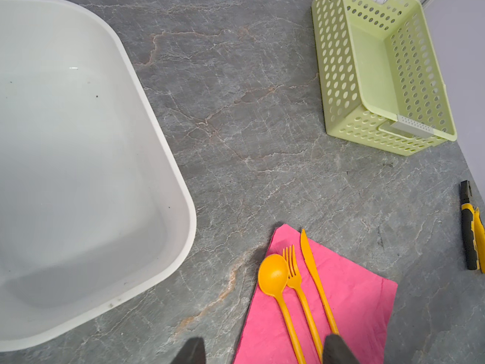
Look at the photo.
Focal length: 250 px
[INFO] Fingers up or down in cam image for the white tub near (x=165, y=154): up
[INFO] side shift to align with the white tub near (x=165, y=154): 7.9 centimetres to the left
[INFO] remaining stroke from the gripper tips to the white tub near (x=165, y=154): 15.4 centimetres
